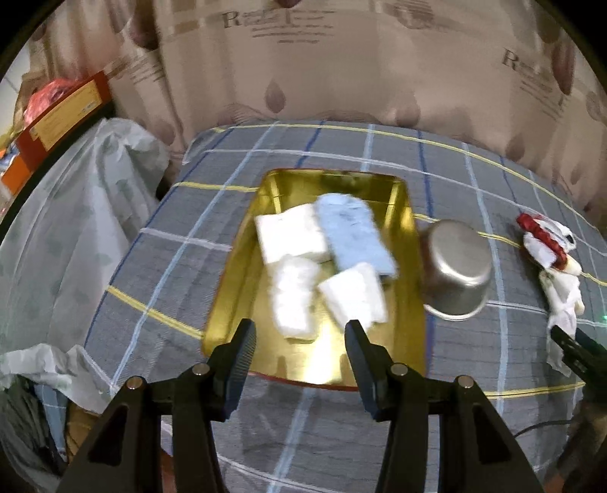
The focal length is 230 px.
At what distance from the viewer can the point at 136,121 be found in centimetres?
51.7

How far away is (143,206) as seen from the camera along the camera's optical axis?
0.66 m

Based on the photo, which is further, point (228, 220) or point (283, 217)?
point (228, 220)

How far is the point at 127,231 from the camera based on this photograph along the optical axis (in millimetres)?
624

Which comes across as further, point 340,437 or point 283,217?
point 283,217

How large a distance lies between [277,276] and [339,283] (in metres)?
0.06

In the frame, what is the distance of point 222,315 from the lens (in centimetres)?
19.8

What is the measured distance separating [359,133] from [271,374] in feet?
1.44

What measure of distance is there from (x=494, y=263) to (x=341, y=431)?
278mm

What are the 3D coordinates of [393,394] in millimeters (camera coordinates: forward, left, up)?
(67, -33, -47)

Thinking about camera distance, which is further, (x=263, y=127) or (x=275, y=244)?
(x=263, y=127)

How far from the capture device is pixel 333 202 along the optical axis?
0.798 ft

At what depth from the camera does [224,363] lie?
81 millimetres

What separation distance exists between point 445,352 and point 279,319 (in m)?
0.17

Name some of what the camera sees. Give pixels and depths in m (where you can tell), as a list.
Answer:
- steel bowl (457, 271): 0.191 m
- leaf-print curtain (342, 68): 0.328 m
- blue-grey plaid tablecloth (182, 266): 0.270 m
- orange-red box (65, 114)

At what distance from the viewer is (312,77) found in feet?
1.19

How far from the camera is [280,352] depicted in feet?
0.68

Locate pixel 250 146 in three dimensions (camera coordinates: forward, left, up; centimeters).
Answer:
(41.1, 9.6, 22.4)
